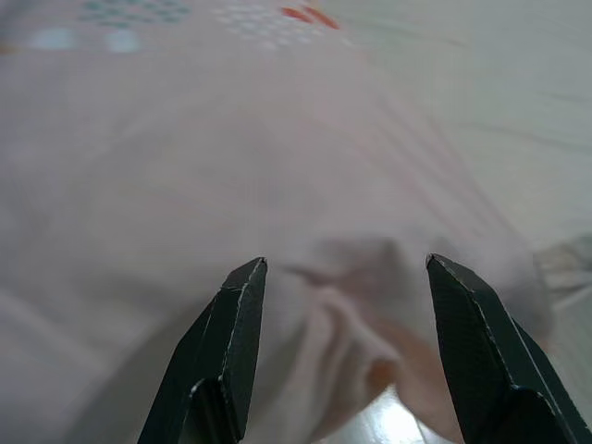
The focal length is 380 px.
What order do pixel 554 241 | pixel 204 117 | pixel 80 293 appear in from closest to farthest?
pixel 80 293
pixel 204 117
pixel 554 241

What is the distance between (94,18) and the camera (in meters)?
0.215

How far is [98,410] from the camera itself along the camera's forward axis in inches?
5.14

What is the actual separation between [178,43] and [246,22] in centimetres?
4.7

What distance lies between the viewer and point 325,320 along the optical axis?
15.6 cm

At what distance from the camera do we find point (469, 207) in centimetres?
20.4

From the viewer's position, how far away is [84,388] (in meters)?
0.130

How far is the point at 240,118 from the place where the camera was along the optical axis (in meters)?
0.176

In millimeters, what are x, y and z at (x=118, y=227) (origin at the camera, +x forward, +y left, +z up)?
(142, 68, -3)

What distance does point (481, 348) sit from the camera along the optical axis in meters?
0.077

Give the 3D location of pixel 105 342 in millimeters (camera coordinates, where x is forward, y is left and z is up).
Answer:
(132, 68, -43)

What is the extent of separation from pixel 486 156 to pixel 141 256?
1.284ft

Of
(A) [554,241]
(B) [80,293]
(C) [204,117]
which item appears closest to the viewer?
(B) [80,293]

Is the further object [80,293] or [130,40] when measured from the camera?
[130,40]

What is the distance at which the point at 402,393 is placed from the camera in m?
0.195

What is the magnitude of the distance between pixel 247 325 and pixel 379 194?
0.097 metres

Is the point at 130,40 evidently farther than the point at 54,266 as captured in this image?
Yes

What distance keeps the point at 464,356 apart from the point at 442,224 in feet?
0.332

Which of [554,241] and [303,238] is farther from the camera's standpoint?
[554,241]

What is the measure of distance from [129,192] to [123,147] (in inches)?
0.98

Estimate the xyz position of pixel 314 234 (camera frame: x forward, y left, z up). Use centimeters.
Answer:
(14.5, -0.6, -0.5)

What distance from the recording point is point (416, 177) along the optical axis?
0.190 m

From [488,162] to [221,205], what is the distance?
0.357 m
